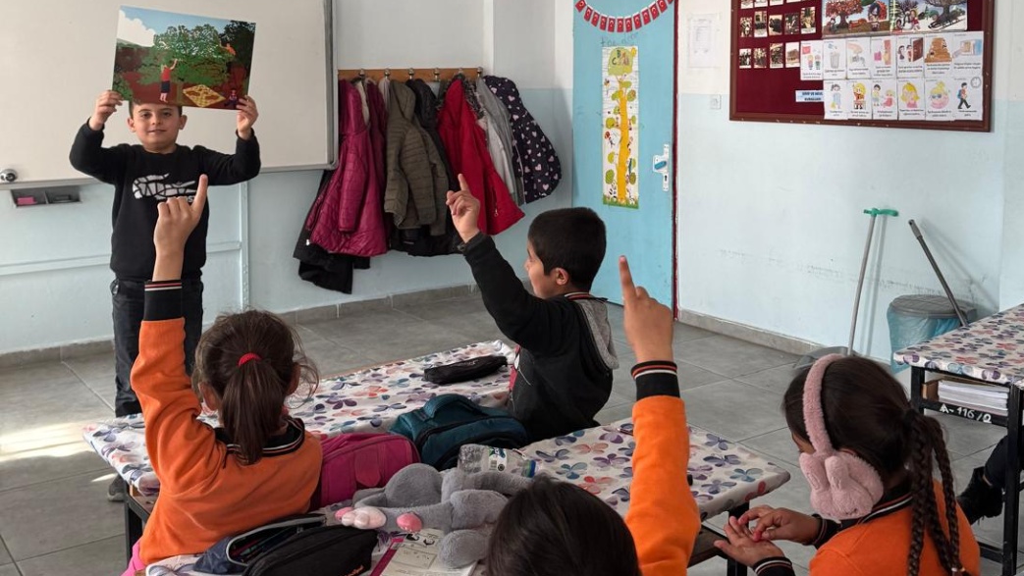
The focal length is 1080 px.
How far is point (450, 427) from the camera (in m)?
2.373
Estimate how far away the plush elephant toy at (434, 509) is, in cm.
187.8
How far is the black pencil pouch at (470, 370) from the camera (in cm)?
286.7
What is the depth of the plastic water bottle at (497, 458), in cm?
207.6
